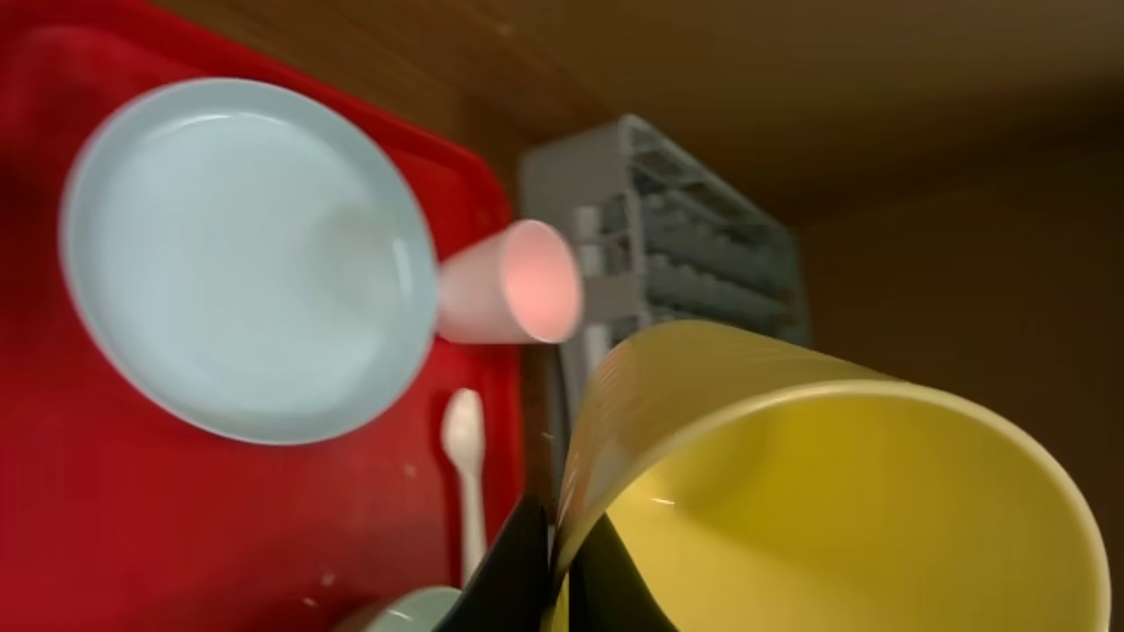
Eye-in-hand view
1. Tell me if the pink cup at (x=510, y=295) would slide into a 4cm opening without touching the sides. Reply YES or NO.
NO
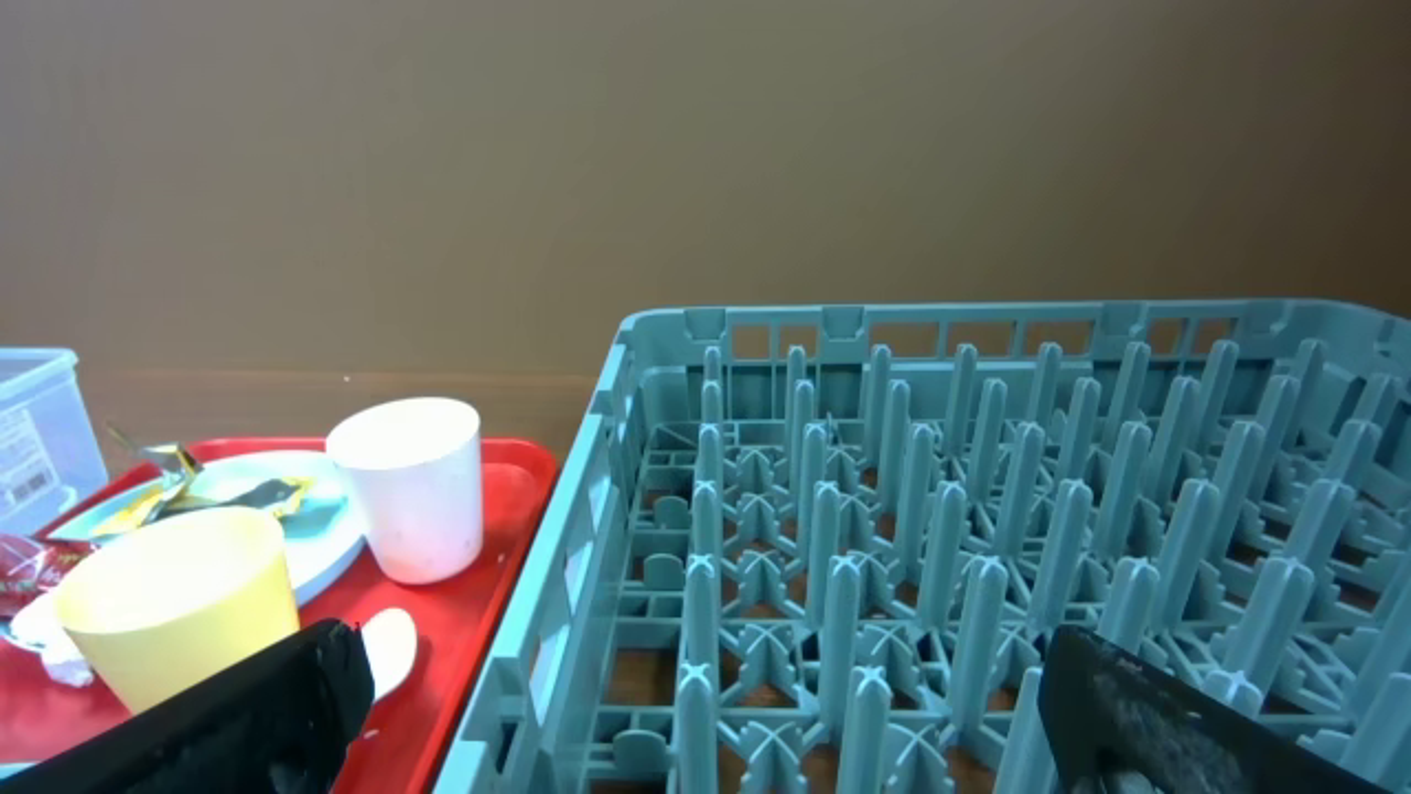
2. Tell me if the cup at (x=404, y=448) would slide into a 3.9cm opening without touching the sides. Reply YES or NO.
NO
